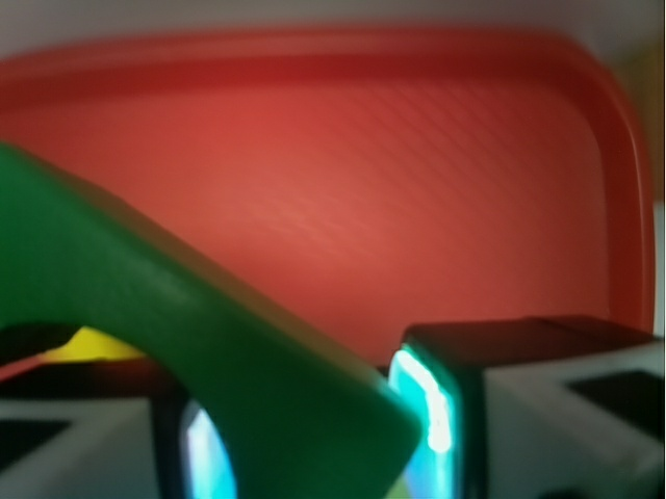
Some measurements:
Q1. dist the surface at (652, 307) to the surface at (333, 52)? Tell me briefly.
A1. Roughly 7.5 inches in a straight line.

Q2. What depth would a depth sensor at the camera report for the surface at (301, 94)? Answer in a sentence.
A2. The surface at (301, 94) sits about 5.6 inches away.

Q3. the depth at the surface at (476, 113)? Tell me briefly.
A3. 5.8 inches or so.

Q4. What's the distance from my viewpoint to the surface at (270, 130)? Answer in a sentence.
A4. Its depth is about 5.6 inches.

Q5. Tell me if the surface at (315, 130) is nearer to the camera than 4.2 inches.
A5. no

